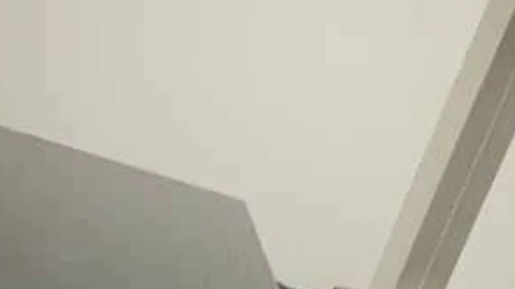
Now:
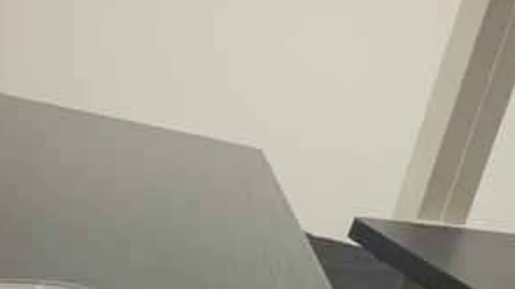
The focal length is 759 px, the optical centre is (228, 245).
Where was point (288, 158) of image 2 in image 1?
[268, 209]
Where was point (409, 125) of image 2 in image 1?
[389, 187]
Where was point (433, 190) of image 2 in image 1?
[412, 264]
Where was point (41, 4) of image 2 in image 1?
[38, 35]
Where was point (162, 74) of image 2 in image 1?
[151, 114]
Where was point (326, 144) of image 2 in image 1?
[307, 198]
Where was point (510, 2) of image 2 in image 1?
[500, 91]
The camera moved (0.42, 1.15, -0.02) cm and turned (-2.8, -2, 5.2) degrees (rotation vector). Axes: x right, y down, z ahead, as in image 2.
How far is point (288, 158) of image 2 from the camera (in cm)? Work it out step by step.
Match in image 1: (268, 209)
Lens distortion: small
Without the rotation = (268, 209) rotated by (2.8, 2, -5.2) degrees = (290, 167)
Disparity in y = 167 - 158 = 9 px, too small to triangulate
Estimated depth ≈ 106.7 cm
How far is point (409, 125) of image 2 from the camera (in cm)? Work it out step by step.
Match in image 1: (389, 187)
Lens distortion: small
Without the rotation = (389, 187) rotated by (2.8, 2, -5.2) degrees = (410, 133)
Disparity in y = 133 - 125 = 8 px, too small to triangulate
Estimated depth ≈ 104.6 cm
